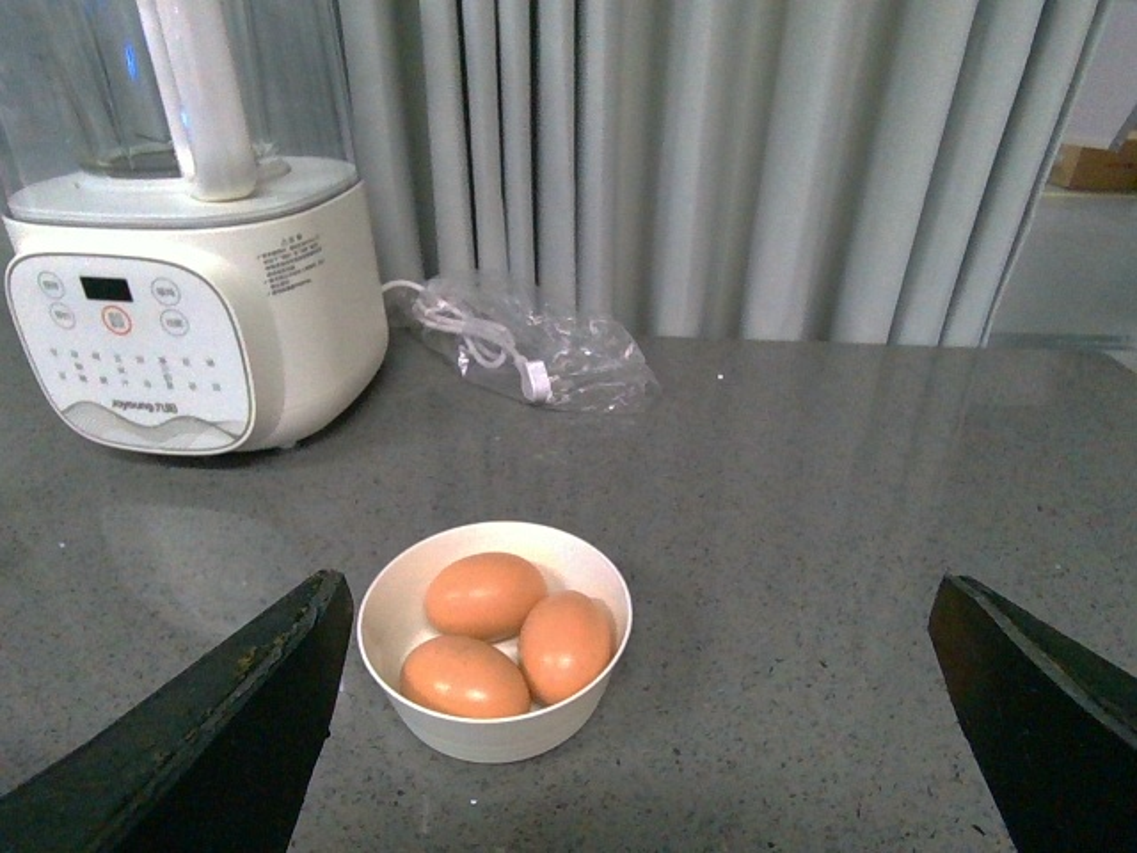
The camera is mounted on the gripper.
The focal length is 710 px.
> What's the distance to the egg at (484, 594) from the camera position? In inches, please.
It's 13.0 inches away.
> Does the bowl have a width larger than 8 inches?
no
> Depth of the bowl from the viewer? In inches, please.
Its depth is about 12.9 inches.
